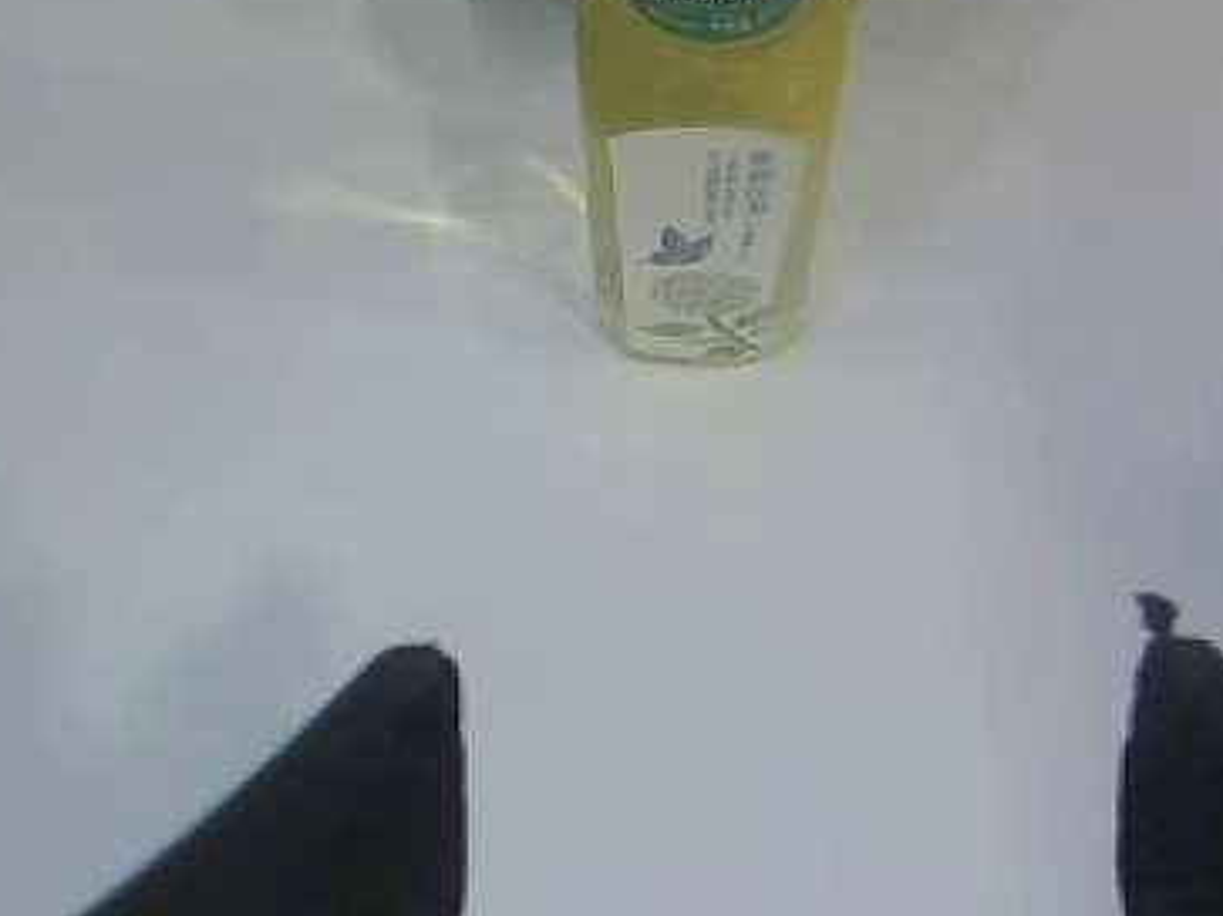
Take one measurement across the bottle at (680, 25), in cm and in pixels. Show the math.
Actual span ≈ 5.9 cm
Opposite edges: (581, 25), (850, 25)
Apparent span = 850 - 581 = 269 px
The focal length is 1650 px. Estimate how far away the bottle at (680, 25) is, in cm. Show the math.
Distance from the camera = focal length · actual span / apparent span = 1650 · 5.9 / 269 = 36.2 cm
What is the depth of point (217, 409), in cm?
45.9
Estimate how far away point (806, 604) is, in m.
0.444
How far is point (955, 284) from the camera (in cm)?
48.9
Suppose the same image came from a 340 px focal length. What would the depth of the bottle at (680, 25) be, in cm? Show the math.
Distance from the camera = focal length · actual span / apparent span = 340 · 5.9 / 269 = 7.5 cm
